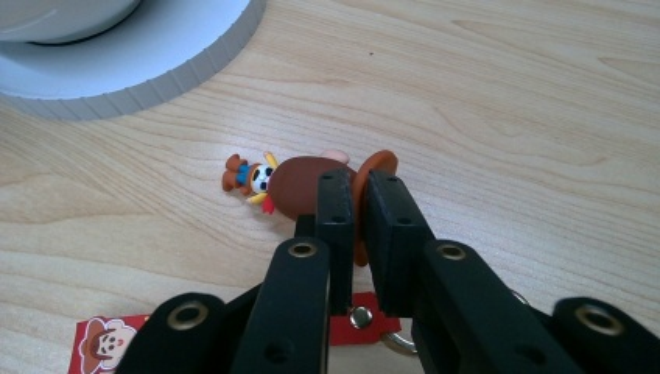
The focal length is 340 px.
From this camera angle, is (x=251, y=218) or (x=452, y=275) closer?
(x=452, y=275)

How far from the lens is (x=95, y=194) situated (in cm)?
14.7

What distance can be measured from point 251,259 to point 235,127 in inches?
2.53

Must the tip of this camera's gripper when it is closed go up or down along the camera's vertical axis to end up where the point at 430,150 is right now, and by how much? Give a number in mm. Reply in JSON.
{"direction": "up", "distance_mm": 23}

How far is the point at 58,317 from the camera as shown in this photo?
12.6cm

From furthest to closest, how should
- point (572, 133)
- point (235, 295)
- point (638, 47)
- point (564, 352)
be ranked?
point (638, 47) → point (572, 133) → point (235, 295) → point (564, 352)

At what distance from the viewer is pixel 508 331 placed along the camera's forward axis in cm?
5.0

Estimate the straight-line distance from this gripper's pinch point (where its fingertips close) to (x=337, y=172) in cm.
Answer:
1.3

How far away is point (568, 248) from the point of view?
0.434 ft

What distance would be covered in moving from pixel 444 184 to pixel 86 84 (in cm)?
16.8

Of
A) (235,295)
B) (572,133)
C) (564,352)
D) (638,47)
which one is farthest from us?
(638,47)

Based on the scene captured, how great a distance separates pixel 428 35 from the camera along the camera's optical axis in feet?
0.60

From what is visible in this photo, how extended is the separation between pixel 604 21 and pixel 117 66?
0.837ft

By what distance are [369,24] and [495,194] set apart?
114 millimetres

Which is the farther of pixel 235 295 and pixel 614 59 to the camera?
pixel 614 59

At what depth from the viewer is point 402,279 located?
78mm

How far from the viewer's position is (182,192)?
0.15m

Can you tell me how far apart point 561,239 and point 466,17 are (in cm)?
12.8

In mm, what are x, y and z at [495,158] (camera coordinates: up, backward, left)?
(13, -150, -74)

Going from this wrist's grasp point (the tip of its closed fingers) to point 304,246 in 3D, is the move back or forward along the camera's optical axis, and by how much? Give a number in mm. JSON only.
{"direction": "back", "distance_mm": 38}

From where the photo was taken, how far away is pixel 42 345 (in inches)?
4.80

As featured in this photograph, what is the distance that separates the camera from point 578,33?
0.595 feet

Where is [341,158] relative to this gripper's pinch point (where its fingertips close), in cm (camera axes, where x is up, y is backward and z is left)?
(1.9, -3.8, 0.3)

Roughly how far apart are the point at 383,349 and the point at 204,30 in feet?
0.54

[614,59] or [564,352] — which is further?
[614,59]

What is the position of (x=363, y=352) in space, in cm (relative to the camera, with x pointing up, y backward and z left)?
(-5.8, -11.8, -1.2)

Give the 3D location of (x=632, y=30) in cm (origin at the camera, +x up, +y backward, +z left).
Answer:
(8.4, -18.1, -16.3)
